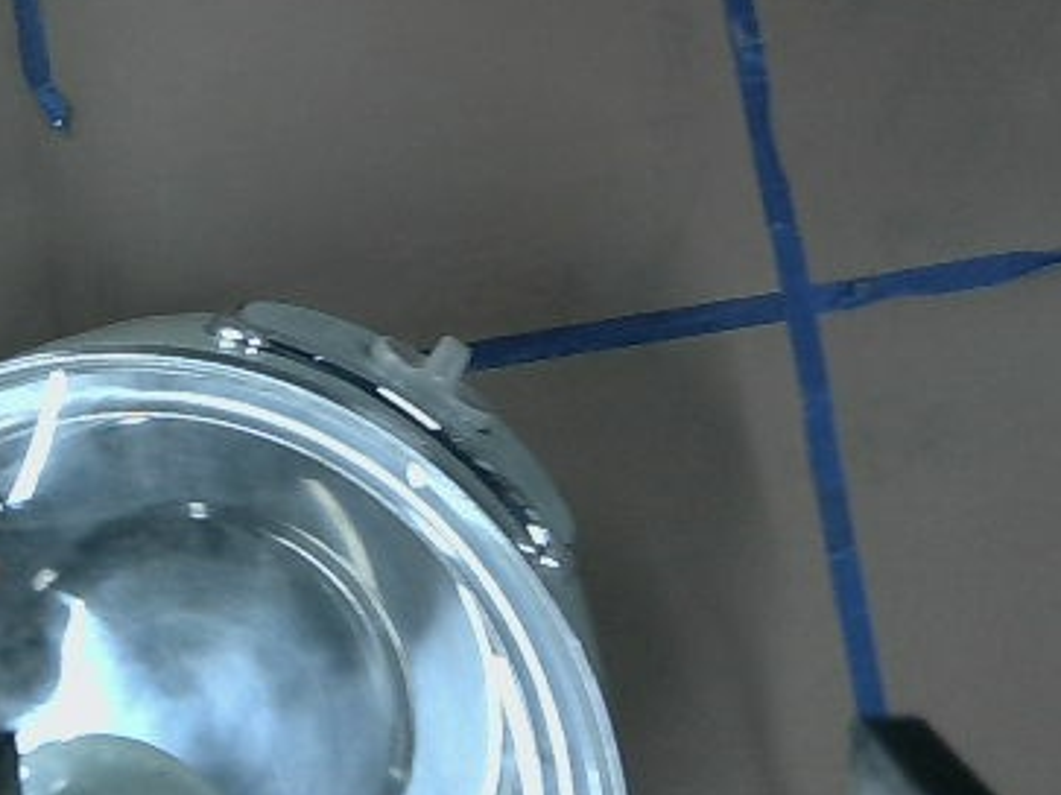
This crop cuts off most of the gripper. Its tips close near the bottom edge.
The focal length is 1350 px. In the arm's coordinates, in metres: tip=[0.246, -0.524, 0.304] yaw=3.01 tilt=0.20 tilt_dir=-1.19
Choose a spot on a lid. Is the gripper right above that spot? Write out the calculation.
Lid: at (197, 562)
Where the gripper would land: (449, 556)
Offset right in the picture ≈ -0.081 m
Offset up in the picture ≈ -0.014 m
Picture right, in the arm's axes = (cos(yaw), sin(yaw)) = (cos(3.01), sin(3.01)) = (-0.991, 0.131)
Picture up, in the arm's axes = (-sin(yaw), cos(yaw)) = (-0.131, -0.991)
Move = offset right × picture right + offset up × picture up = -0.081 × (-0.991, 0.131) + (-0.014) × (-0.131, -0.991) = (0.082, 0.003) m
Goal = tip + move = (0.246, -0.524) + (0.082, 0.003) = (0.328, -0.521) m
Distance to move = √(0.082² + 0.003²) = 0.082 m
Lined up (within 0.02 m)? 0.082 ≥ 0.02, so no
